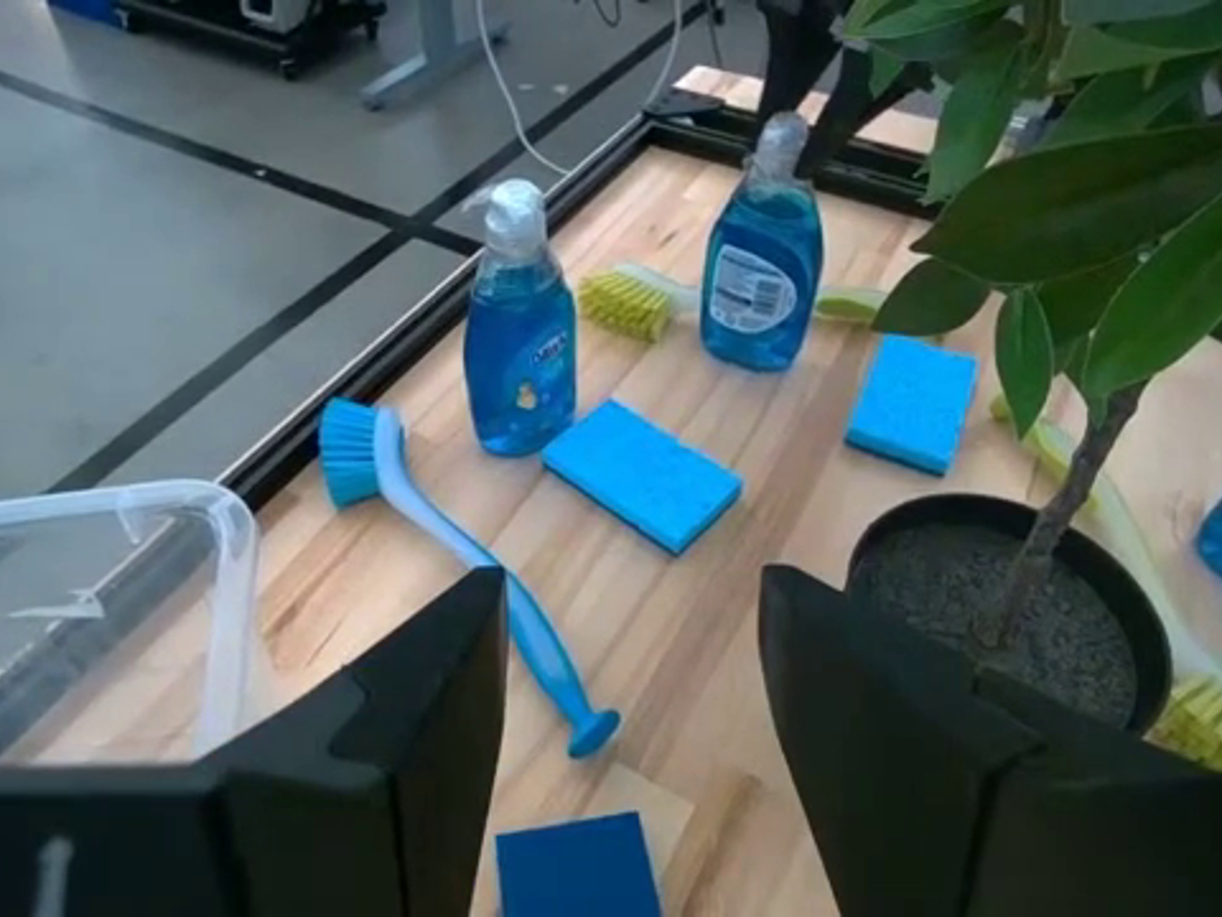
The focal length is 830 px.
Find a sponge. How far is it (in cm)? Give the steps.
Pixel: (910, 408)
Opposite edges: (864, 385), (963, 418)
Size in the image = √((963 − 864)² + (418 − 385)²) = 104 px
True size ≈ 6.3 cm
Depth = focal length × true size / size in the image = 830 × 6.3 / 104 = 50.3 cm
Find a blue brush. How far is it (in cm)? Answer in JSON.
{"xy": [362, 431], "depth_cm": 48.3}
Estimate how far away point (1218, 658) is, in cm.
41.6
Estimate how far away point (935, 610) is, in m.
0.341
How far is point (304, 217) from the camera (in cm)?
227.0
